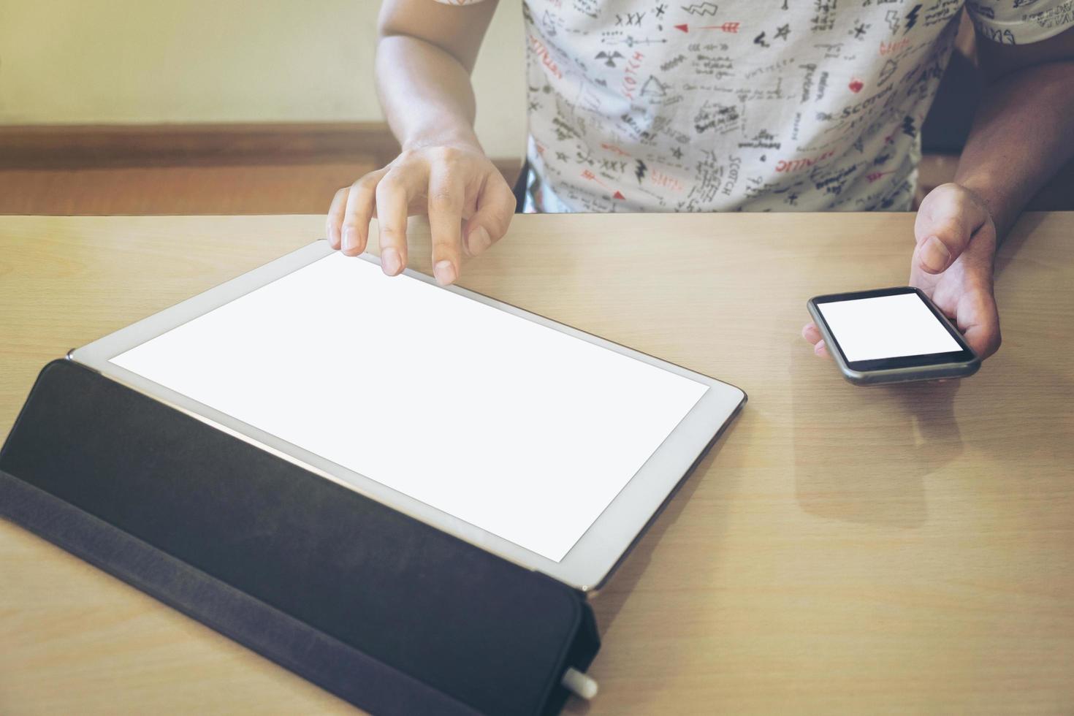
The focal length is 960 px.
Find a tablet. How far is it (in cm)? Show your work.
Pixel: (436, 402)
Edge pixels: (71, 353), (683, 471)
Span in pixels = sqrt((683 - 71)^2 + (471 - 353)^2) = 623 px
Physical span: about 28.0 cm
Distance from the camera = focal length * physical span / span in pixels = 960 * 28.0 / 623 = 43.1 cm
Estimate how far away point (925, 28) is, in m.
0.65
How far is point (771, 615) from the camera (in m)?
0.36
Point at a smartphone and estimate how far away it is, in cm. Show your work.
Pixel: (890, 337)
Edge pixels: (809, 311), (978, 359)
Span in pixels = sqrt((978 - 809)^2 + (359 - 311)^2) = 176 px
Physical span: about 8.3 cm
Distance from the camera = focal length * physical span / span in pixels = 960 * 8.3 / 176 = 45.3 cm
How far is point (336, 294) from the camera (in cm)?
50.3
